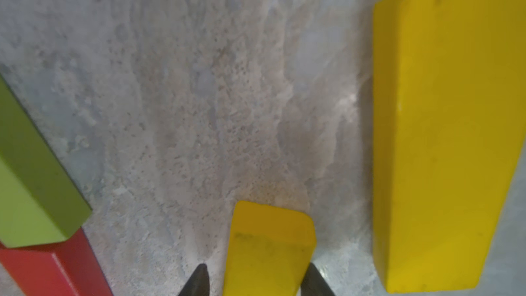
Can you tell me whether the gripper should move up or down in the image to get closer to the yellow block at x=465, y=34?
Up.
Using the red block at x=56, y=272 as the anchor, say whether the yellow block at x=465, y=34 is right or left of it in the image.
Right.
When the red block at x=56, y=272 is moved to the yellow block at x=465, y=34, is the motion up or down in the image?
Up.
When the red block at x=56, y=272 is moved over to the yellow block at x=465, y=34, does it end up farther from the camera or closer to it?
Closer.
